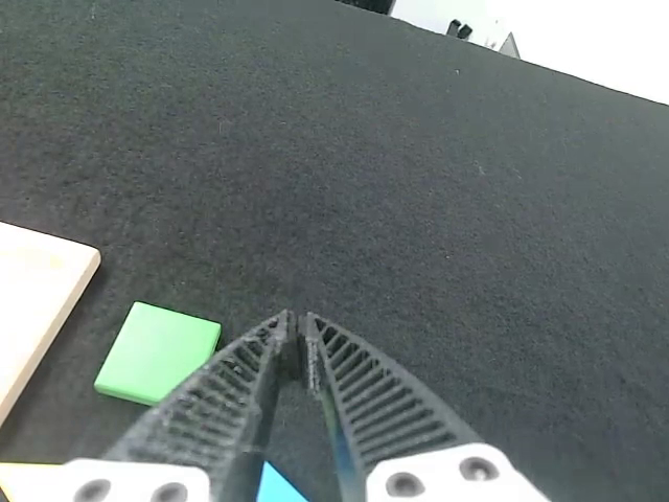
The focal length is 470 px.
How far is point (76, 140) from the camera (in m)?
0.233
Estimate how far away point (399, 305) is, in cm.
22.3
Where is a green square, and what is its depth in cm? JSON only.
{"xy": [161, 345], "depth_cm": 18.1}
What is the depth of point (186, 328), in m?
0.187
